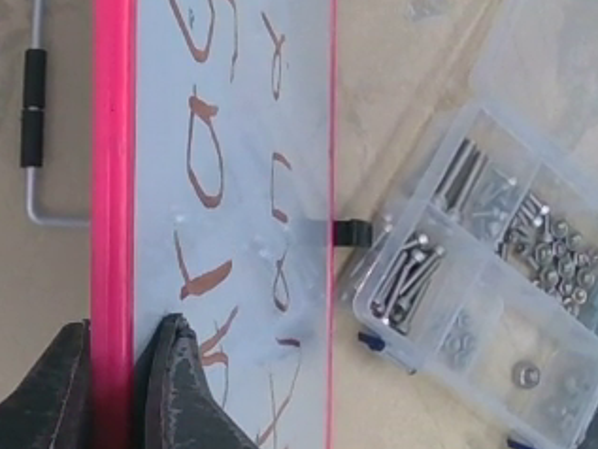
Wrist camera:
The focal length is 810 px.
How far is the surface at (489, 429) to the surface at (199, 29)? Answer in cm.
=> 38.4 cm
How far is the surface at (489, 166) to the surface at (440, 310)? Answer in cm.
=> 8.6 cm
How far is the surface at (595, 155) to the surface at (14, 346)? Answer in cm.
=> 35.7 cm
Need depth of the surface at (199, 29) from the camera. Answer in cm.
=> 15.7 cm
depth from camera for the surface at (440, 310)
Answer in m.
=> 0.441 m
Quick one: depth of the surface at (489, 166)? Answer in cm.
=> 46.7 cm
